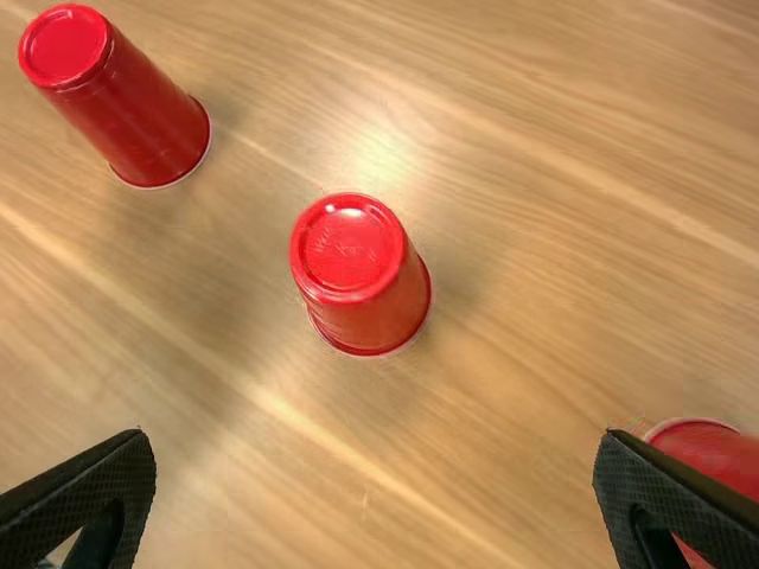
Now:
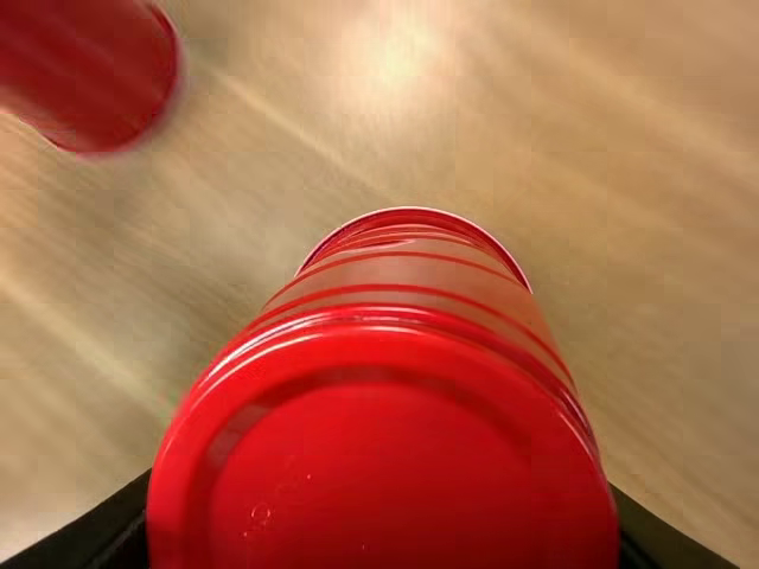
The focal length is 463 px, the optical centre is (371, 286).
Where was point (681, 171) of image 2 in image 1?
[521, 170]
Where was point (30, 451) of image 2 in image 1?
[96, 385]
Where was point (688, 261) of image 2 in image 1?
[533, 222]
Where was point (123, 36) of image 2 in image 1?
[180, 110]
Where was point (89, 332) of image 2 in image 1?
[143, 299]
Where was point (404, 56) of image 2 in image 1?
[348, 117]
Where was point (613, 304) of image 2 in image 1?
[489, 252]
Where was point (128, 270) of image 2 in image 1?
[172, 256]
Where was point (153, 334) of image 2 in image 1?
[187, 296]
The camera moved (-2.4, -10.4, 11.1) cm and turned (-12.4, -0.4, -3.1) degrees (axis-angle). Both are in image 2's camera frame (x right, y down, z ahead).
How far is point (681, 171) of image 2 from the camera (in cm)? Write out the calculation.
Match in image 1: (521, 170)
Lens distortion: small
Corrected for the turn = (521, 170) rotated by (12.4, 0.4, 3.1) degrees = (546, 65)
Disparity in x = 546 - 681 = -135 px
Pixels from centre = 546 - 371 = 175 px
Depth = (focal length * move right - pixels from centre * move ahead) / disparity = (463 * (-2.4) - 175 * 11.1) / (-135) = (-1111.2 - 1942.5) / (-135) = -3053.7 / (-135) = 22.6 cm
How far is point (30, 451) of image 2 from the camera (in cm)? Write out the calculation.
Match in image 1: (96, 385)
Lens distortion: small
Corrected for the turn = (96, 385) rotated by (12.4, 0.4, 3.1) degrees = (103, 269)
Disparity in y = 269 - 451 = -182 px
Pixels from centre = 269 - 286 = -17 px
Depth = (focal length * move down - pixels from centre * move ahead) / disparity = (463 * (-10.4) - (-17) * 11.1) / (-182) = (-4815.2 - (-188.7)) / (-182) = -4626.5 / (-182) = 25.4 cm
